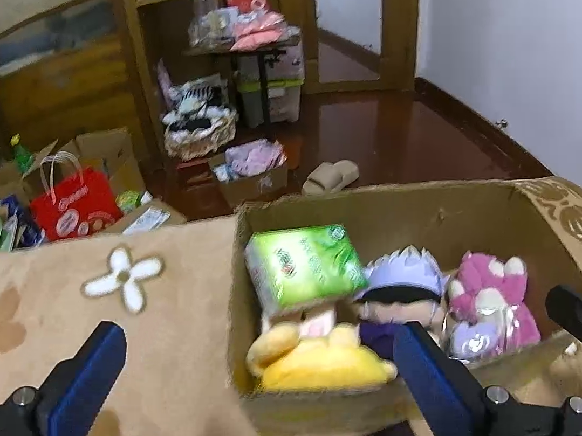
Splitting the picture with one vertical line so the pink bear plush and the green tissue pack land on different sides, which side gets the pink bear plush: right or left?
Answer: Right.
Would pushing the pink bear plush away from the green tissue pack send it rightward in this image?
Answer: Yes.
